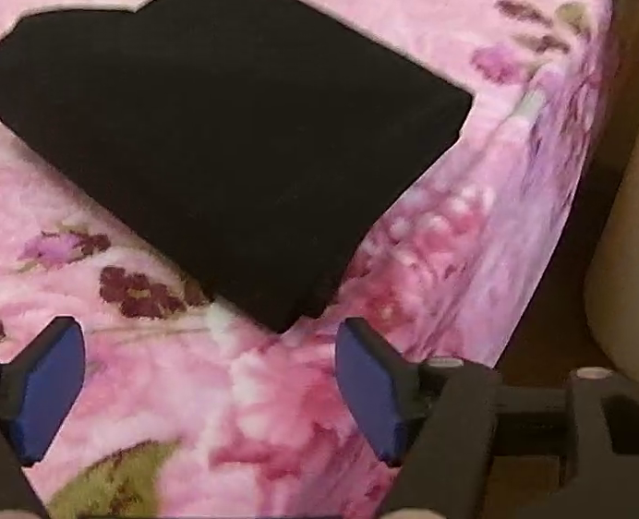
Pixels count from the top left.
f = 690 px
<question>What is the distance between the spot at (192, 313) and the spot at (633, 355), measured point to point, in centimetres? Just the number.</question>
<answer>88.9</answer>
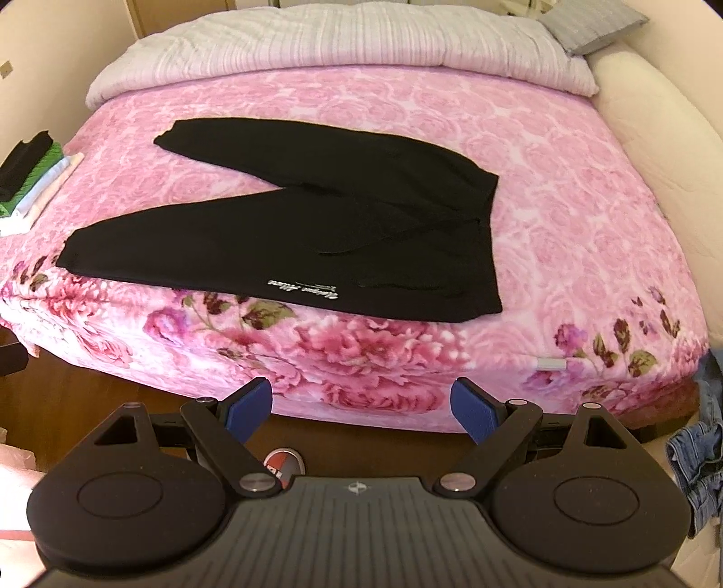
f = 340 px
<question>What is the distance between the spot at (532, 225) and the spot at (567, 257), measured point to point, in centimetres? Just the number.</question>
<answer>9.2</answer>
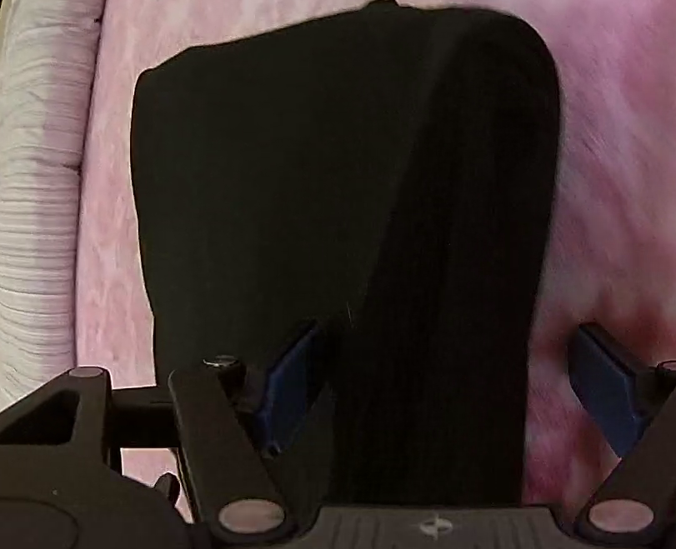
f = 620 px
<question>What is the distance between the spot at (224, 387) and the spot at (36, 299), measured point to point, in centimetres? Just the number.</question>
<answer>90.6</answer>
